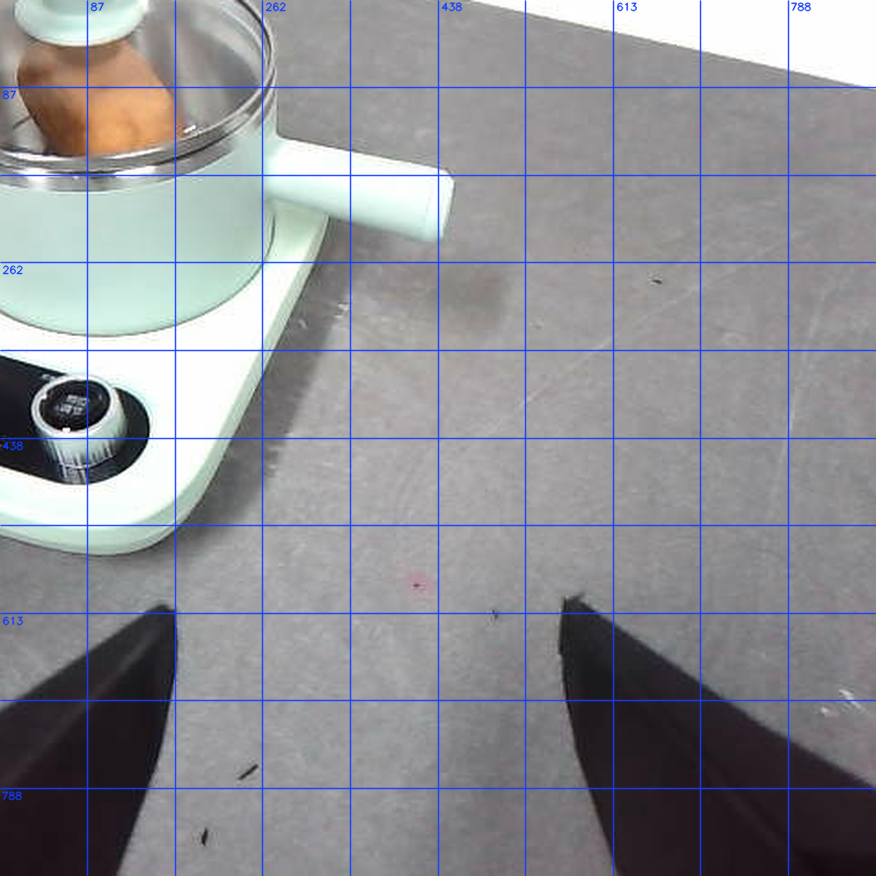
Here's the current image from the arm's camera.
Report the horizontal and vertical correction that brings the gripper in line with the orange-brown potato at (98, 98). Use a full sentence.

Aligning the claw with the orange-brown potato at (98, 98) in the gripper's frame takes 0.111 meters to the left and 0.075 meters up.

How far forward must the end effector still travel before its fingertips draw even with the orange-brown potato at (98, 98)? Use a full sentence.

The gripper's remaining advance to be level with the orange-brown potato at (98, 98) is 0.266 meters.

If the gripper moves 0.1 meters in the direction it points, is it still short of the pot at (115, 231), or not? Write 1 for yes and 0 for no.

1

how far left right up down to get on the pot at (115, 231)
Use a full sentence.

To center the pot at (115, 231) on the tool axis, the gripper moves 0.099 meters to the left and 0.027 meters up.

